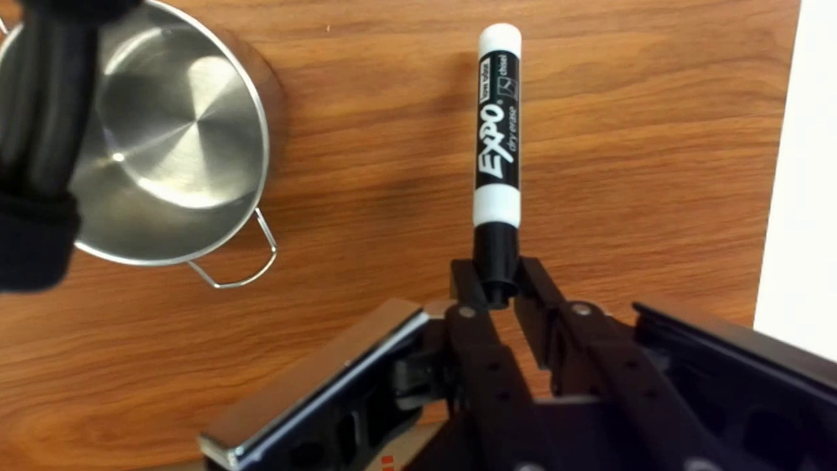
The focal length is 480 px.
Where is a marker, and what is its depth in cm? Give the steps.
Position in the image: (498, 92)
Edge pixels: (475, 165), (519, 166)
Span in pixels = √((519 - 475)² + (166 - 165)²) = 44 px
True span ≈ 1.6 cm
Depth = focal length · true span / span in pixels = 480 · 1.6 / 44 = 17.5 cm
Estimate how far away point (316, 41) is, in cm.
23.7
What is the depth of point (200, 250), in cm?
19.0
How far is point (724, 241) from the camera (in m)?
0.30
